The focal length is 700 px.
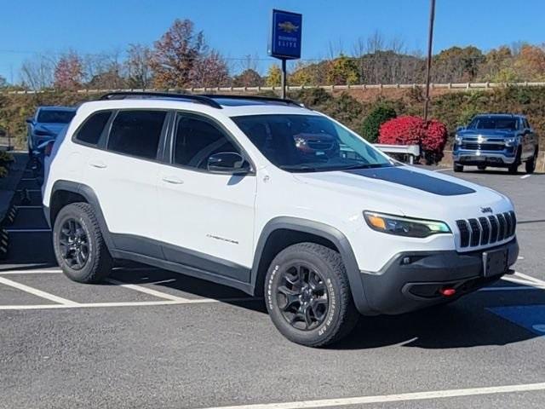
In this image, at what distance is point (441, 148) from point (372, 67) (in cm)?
3809

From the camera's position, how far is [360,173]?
18.6ft

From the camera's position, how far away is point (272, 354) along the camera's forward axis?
5.09 meters

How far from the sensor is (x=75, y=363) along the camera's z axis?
15.8 feet

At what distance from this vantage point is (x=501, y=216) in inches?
211

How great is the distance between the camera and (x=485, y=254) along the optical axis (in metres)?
5.08

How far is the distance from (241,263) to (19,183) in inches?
429

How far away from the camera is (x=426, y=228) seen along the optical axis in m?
4.83

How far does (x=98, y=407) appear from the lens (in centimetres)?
412

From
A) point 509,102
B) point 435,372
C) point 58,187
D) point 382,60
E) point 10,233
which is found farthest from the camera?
point 382,60

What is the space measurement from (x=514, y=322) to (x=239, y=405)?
297 cm

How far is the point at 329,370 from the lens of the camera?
482cm

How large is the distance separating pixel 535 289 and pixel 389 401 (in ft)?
11.9

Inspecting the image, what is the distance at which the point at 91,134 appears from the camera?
23.2 feet

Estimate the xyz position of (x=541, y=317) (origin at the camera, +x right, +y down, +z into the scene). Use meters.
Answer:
(2.39, 1.01, 6.27)

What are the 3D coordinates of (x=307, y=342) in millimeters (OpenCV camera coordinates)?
(262, 1026, 5215)

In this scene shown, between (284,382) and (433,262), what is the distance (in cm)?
129

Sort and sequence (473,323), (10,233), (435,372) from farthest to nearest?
1. (10,233)
2. (473,323)
3. (435,372)

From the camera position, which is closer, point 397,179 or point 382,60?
point 397,179

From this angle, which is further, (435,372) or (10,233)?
(10,233)

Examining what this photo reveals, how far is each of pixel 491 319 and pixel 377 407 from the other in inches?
92.0

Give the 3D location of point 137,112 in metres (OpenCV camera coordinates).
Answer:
(-1.29, -0.88, 6.73)

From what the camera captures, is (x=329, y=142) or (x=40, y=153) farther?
(x=40, y=153)
